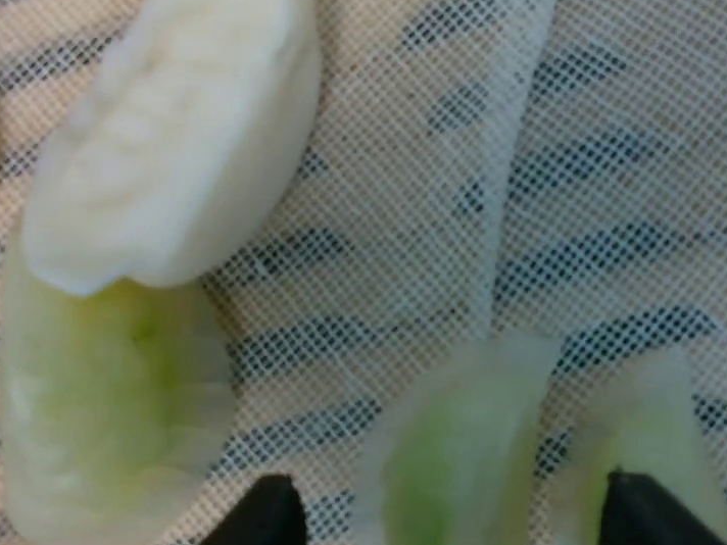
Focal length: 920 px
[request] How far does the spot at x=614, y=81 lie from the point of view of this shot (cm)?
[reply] About 12.9 cm.
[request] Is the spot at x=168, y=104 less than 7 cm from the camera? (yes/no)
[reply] No
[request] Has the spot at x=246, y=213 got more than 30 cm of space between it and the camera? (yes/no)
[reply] No
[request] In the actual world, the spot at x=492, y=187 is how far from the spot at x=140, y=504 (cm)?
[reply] Roughly 6.4 cm in a straight line.
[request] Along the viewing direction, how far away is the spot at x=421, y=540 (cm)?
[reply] Roughly 12.4 cm.
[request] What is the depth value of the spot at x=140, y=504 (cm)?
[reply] Roughly 12.2 cm from the viewpoint.
